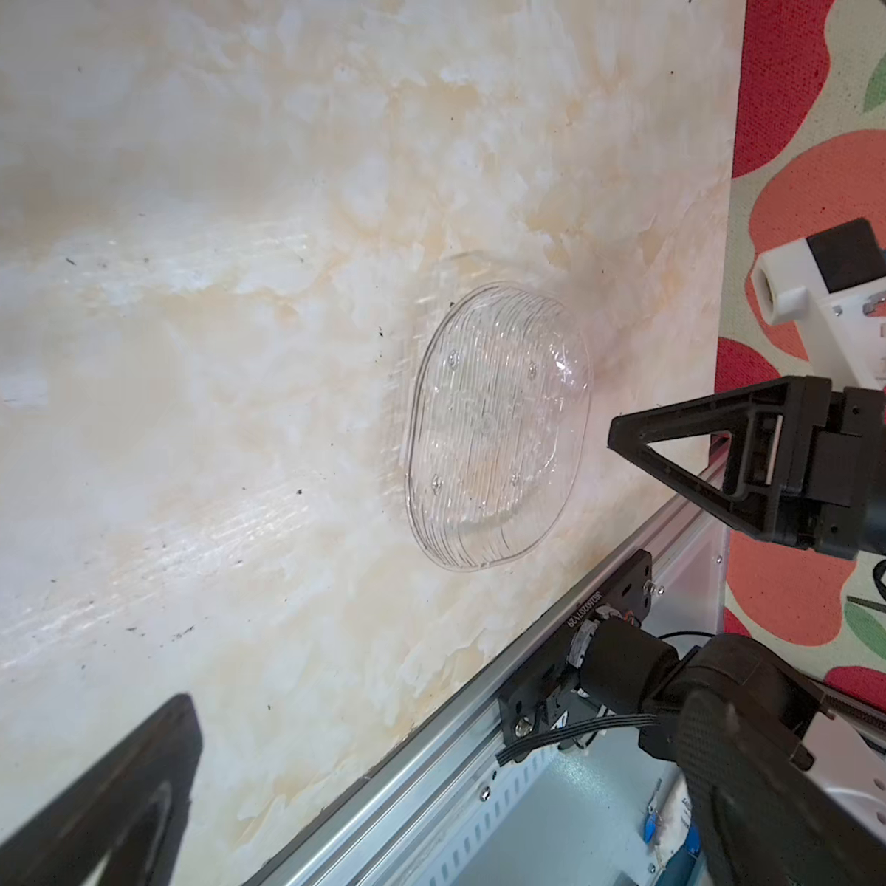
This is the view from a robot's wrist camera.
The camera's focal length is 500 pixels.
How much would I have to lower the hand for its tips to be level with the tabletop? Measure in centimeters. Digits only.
13.4
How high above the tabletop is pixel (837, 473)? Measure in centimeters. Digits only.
15.5
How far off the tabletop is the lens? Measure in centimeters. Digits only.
19.3
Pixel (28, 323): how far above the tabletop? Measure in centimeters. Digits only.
0.0
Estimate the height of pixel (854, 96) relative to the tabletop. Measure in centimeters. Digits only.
6.4
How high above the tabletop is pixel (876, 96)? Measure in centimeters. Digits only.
7.9
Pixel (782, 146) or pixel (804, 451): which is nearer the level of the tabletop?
pixel (782, 146)
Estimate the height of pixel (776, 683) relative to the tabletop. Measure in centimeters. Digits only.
13.3
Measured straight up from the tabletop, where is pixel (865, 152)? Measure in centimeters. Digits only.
7.7
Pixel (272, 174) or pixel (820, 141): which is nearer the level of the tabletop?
pixel (272, 174)
